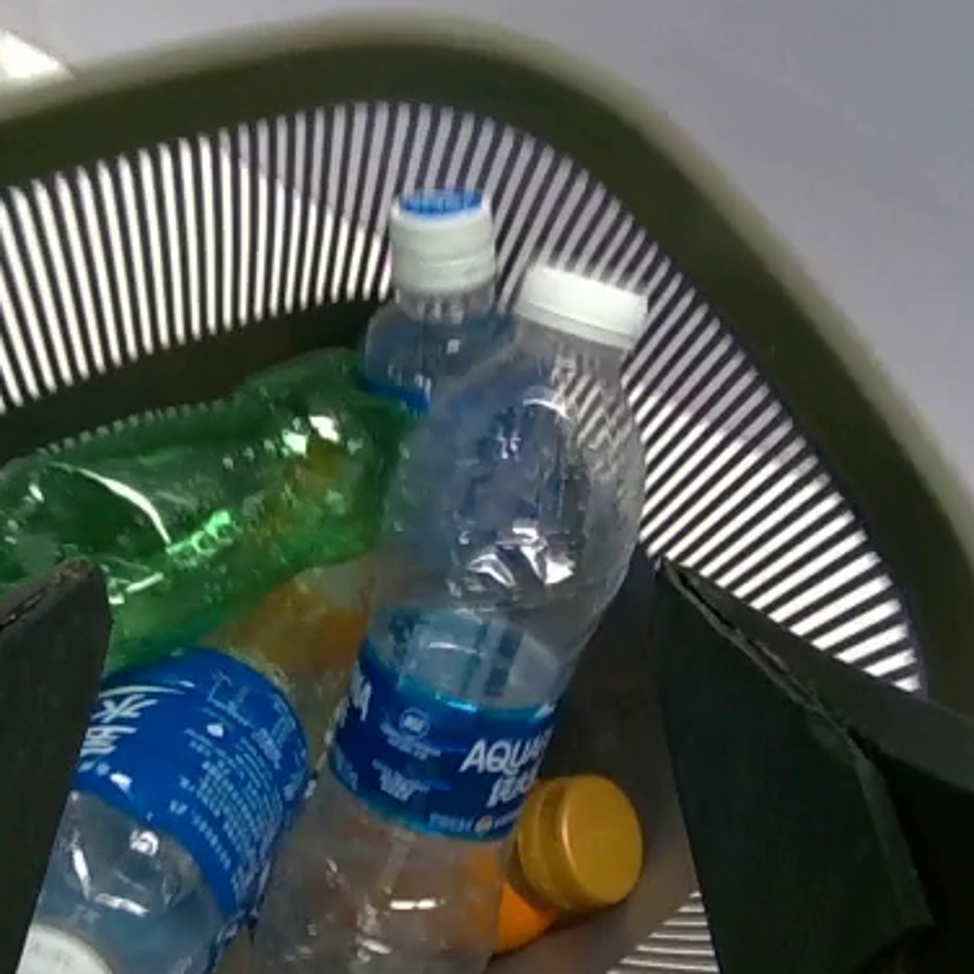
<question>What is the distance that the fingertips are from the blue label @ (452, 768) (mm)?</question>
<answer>122 mm</answer>
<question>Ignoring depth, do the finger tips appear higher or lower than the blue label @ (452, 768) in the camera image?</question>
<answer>Higher</answer>
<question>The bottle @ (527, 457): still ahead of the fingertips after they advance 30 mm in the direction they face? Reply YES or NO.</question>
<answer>YES</answer>
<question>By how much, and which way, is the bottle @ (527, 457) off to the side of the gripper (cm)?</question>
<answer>Right: 3.2 cm</answer>
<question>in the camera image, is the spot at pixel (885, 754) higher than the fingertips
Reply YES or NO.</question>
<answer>NO</answer>
